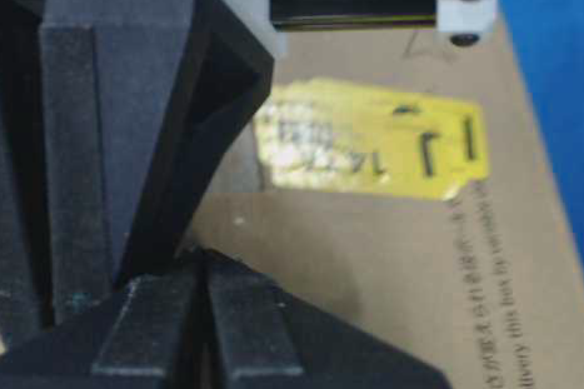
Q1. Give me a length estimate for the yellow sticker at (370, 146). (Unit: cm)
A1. Around 6.0 cm long.

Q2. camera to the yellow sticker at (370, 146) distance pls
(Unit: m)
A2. It's about 0.204 m away.

